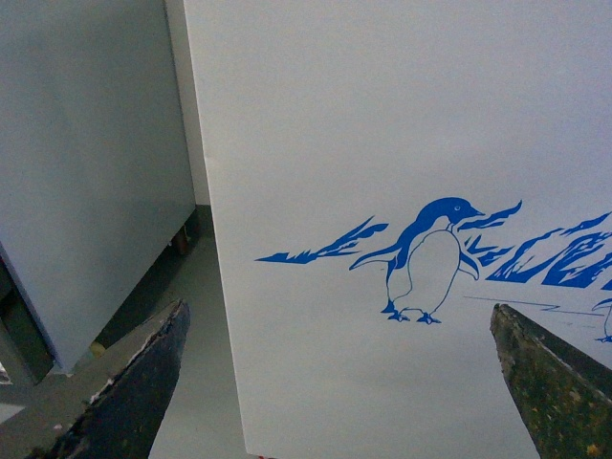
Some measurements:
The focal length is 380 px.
Along the viewing direction, how far away is pixel (353, 126)? (in centimeters) Reply in plain English. Approximately 27.3 centimetres.
Going by depth from the camera, is pixel (363, 385) the nearer one relative to pixel (367, 102)? Nope.
How far away from the viewer does pixel (295, 255) sit? (in centimeters) Reply in plain English. Roughly 34.5 centimetres from the viewpoint.
What distance separates pixel (601, 246) from the camera? (in centimeters) Reply in plain English. Approximately 29.7 centimetres.
Which of pixel (381, 191) and pixel (312, 397) is at the front, depth-wise? Reply in plain English. Pixel (381, 191) is closer.
